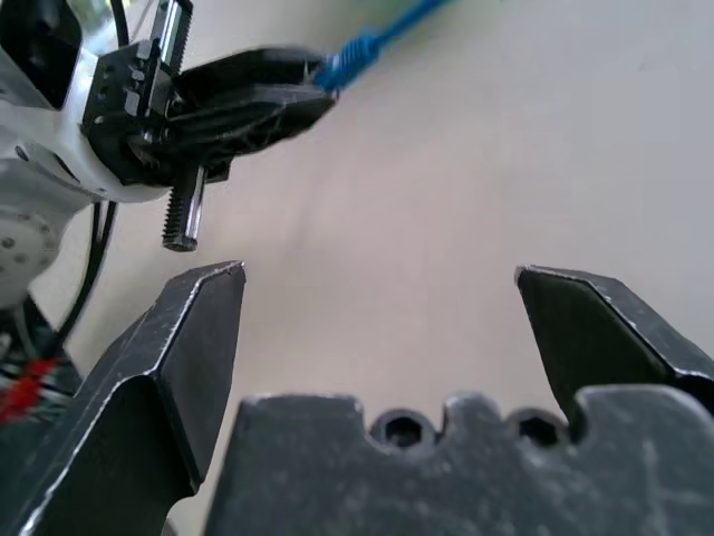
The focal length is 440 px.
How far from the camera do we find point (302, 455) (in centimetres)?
4.8

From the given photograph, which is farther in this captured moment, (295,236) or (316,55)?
(295,236)

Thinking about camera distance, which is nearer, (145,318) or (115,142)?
(145,318)

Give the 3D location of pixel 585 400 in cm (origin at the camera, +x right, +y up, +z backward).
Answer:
(2.9, -1.6, -5.5)

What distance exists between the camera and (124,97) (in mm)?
157

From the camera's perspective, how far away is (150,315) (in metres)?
0.069

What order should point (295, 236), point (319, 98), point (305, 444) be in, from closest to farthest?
point (305, 444), point (319, 98), point (295, 236)

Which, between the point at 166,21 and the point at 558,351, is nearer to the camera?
the point at 558,351

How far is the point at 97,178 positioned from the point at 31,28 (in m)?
0.057

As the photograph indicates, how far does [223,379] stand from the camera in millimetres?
82

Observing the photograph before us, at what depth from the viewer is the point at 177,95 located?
0.570 feet

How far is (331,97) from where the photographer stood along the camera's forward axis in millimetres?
162

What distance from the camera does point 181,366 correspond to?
0.064 m

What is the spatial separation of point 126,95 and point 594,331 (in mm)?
164

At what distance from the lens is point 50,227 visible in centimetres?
22.8

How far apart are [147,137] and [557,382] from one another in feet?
0.524

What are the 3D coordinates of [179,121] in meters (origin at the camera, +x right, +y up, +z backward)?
(-0.066, 0.057, -0.169)

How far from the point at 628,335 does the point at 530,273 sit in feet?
0.100

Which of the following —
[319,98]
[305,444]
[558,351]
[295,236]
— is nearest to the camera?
[305,444]

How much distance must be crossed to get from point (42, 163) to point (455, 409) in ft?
0.708

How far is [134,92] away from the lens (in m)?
0.158

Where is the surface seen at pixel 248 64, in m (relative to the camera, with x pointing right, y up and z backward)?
(-0.040, 0.079, -0.169)

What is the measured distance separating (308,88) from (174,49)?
0.185ft
